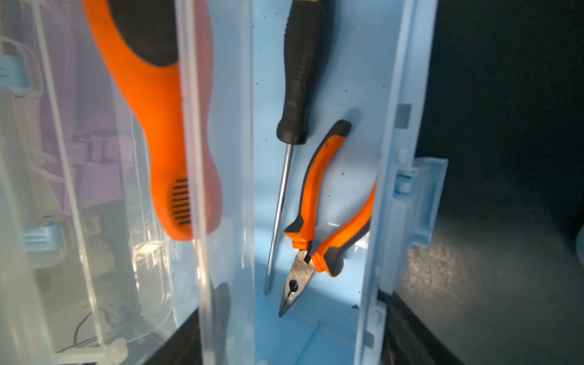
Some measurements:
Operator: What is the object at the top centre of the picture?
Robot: It is a screwdriver with a black handle.
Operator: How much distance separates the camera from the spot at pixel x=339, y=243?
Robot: 149mm
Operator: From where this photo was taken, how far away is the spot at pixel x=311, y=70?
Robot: 136mm
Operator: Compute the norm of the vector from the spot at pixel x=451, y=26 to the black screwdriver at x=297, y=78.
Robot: 88mm
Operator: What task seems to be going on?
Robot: Handling a plastic box of tools
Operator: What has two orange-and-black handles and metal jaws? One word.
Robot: Pliers
